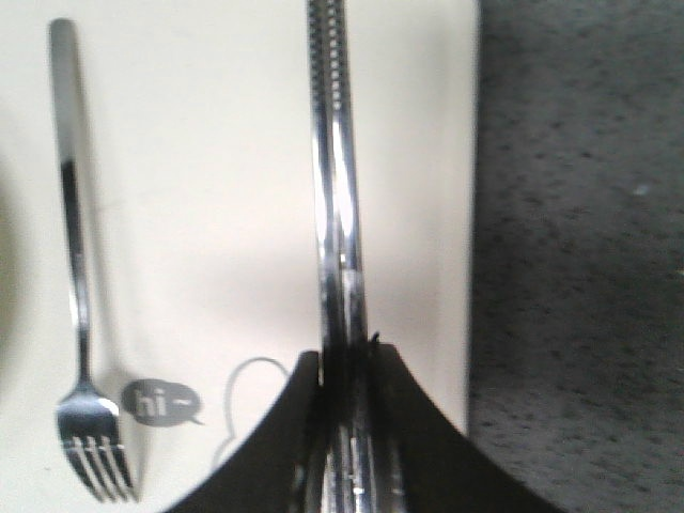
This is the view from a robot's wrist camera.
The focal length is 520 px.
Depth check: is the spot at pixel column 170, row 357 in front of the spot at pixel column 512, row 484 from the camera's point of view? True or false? False.
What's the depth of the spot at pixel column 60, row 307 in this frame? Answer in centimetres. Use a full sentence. The camera is separated from the spot at pixel column 60, row 307 by 20.6cm.
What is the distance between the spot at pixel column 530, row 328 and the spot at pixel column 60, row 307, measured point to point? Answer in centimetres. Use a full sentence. The segment joining the spot at pixel column 530, row 328 and the spot at pixel column 60, row 307 has a length of 17.7cm.
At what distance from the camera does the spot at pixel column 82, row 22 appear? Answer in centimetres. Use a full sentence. The depth of the spot at pixel column 82, row 22 is 20.3cm.
